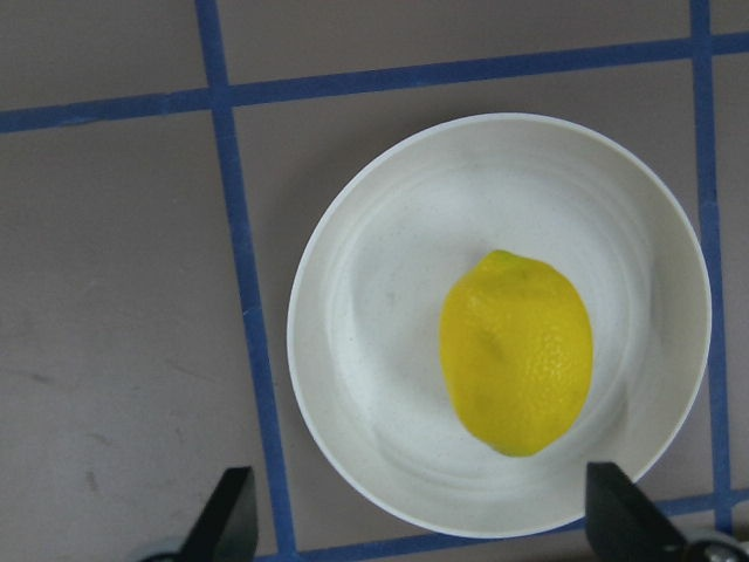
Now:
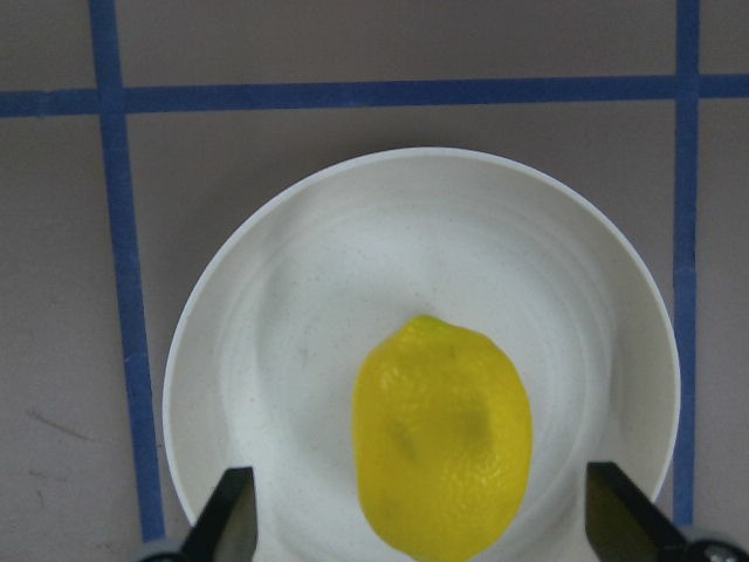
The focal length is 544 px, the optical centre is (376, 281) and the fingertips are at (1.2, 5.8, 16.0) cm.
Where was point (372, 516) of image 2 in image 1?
[465, 415]
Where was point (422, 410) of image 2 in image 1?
[506, 320]
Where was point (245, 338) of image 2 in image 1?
[342, 288]
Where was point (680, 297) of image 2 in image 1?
[706, 228]
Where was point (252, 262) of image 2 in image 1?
[346, 224]
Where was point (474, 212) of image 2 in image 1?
[527, 166]
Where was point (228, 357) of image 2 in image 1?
[330, 304]
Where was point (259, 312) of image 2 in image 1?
[353, 264]
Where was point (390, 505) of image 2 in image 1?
[483, 399]
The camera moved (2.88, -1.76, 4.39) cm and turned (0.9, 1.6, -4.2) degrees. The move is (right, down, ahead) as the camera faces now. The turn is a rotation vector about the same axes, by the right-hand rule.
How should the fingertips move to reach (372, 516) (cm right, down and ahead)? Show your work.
In image 1: (465, 415)
Lens distortion: small
With the camera's turn undone = (465, 415) rotated by (-0.9, -1.6, 4.2) degrees = (439, 429)
Parallax in y = 429 - 516 = -87 px
Pixels from centre = 429 - 281 = 148 px
Depth = (focal length * move down - pixels from centre * move ahead) / parallax = (544 * (-1.76) - 148 * 4.39) / (-87) = (-957.44 - 649.72) / (-87) = -1607.16 / (-87) = 18.5 cm
Right of the camera = (x - centre x) * depth / focal length = (372 - 376) * 18.5 / 544 = -0.1 cm
Down from the camera = (y - centre y) * depth / focal length = (516 - 281) * 18.5 / 544 = 8.0 cm
Offset = (right, down, depth) - fingertips = (-0.1, 8.0, 18.5) - (1.2, 5.8, 16.0) = (-1.3, 2.2, 2.5) cm
Is that point where the fingertips would close? no
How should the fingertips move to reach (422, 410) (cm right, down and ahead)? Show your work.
In image 1: (506, 320)
Lens distortion: small
With the camera's turn undone = (506, 320) rotated by (-0.9, -1.6, 4.2) degrees = (487, 337)
Parallax in y = 337 - 410 = -73 px
Pixels from centre = 337 - 281 = 56 px
Depth = (focal length * move down - pixels from centre * move ahead) / parallax = (544 * (-1.76) - 56 * 4.39) / (-73) = (-957.44 - 245.84) / (-73) = -1203.28 / (-73) = 16.5 cm
Right of the camera = (x - centre x) * depth / focal length = (422 - 376) * 16.5 / 544 = 1.4 cm
Down from the camera = (y - centre y) * depth / focal length = (410 - 281) * 16.5 / 544 = 3.9 cm
Offset = (right, down, depth) - fingertips = (1.4, 3.9, 16.5) - (1.2, 5.8, 16.0) = (0.2, -1.9, 0.5) cm
Is that point where the fingertips would close? no
